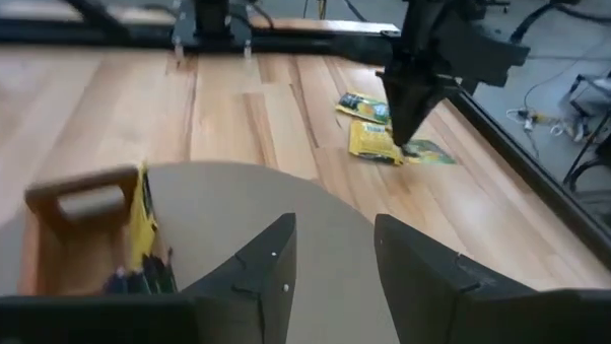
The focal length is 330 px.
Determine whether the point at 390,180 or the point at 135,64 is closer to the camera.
the point at 390,180
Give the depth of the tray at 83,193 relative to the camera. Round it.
about 9 inches
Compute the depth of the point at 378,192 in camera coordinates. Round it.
about 14 inches
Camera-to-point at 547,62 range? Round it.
about 121 inches
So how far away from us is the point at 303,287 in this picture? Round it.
about 10 inches
